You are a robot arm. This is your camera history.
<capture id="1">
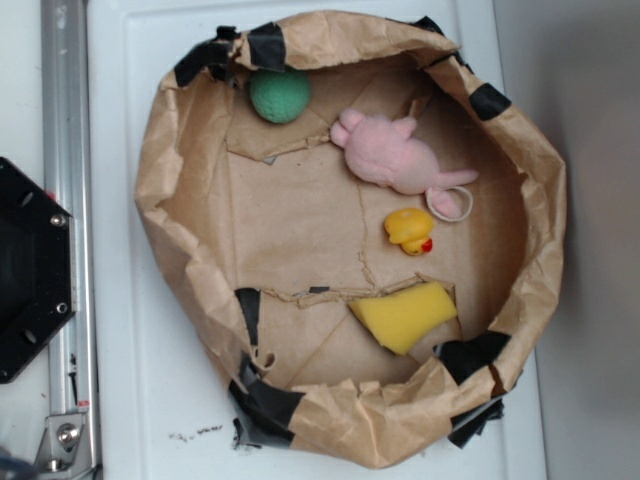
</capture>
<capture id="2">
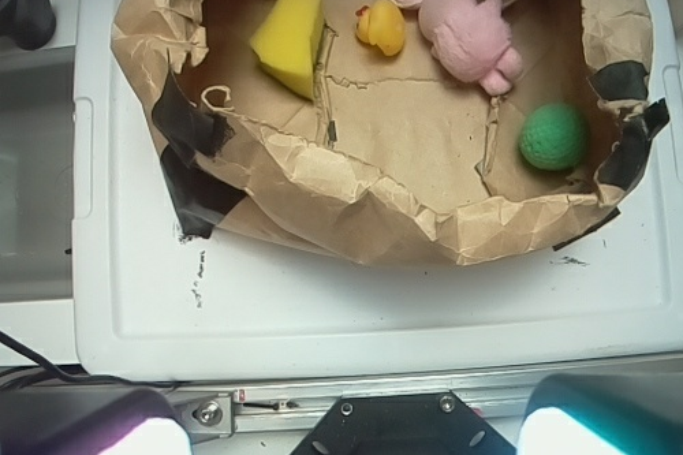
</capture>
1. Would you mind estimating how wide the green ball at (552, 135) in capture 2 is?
Approx. 4.0 cm.
